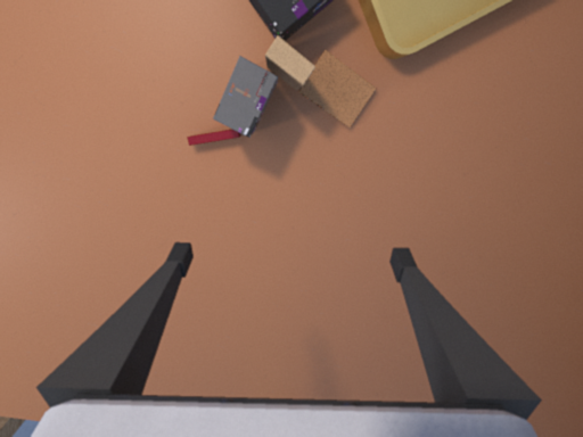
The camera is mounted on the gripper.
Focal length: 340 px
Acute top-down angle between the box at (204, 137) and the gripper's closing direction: 10°
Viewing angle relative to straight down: 18°
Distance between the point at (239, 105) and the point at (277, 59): 5.0 cm
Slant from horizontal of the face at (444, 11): 0°
